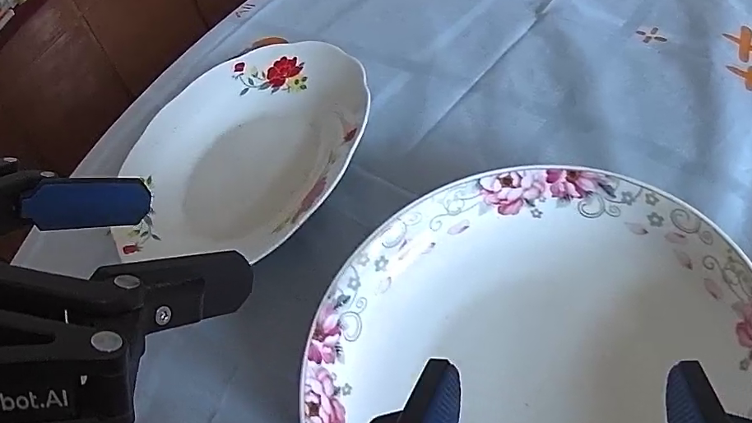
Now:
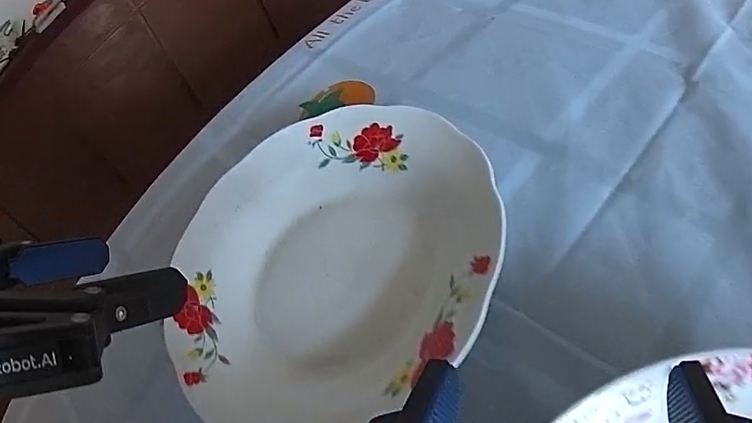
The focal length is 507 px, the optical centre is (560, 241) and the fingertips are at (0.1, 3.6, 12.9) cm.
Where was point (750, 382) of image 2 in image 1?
[551, 197]
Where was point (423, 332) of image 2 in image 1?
[305, 192]
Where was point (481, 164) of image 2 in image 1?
[359, 73]
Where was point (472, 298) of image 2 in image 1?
[341, 157]
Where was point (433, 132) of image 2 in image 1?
[327, 57]
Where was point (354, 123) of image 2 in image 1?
[268, 58]
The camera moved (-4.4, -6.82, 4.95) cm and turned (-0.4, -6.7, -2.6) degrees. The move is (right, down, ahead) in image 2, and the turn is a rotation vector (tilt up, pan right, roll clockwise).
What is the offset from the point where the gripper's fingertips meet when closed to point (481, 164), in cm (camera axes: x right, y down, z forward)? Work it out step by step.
Same point in image 1: (359, 73)
Lens distortion: too large to triangulate
Depth by eye ≈ 21.9 cm
Right of the camera = (x − centre x) × depth ÷ focal length = (481 − 560) × 21.9 ÷ 507 = -3.4 cm
Down from the camera = (y − centre y) × depth ÷ focal length = (164 − 241) × 21.9 ÷ 507 = -3.3 cm
Offset = (right, down, depth) − fingertips = (-3.4, -3.3, 21.9) − (0.1, 3.6, 12.9) = (-3.5, -6.9, 9.0) cm
Between the fingers? no
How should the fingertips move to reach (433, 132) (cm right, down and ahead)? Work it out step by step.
Same point in image 1: (327, 57)
Lens distortion: too large to triangulate
Depth by eye ≈ 23.7 cm
Right of the camera ≈ -6.2 cm
Down from the camera ≈ -5.3 cm
Offset = (right, down, depth) − fingertips = (-6.2, -5.3, 23.7) − (0.1, 3.6, 12.9) = (-6.3, -8.9, 10.8) cm
Between the fingers? no
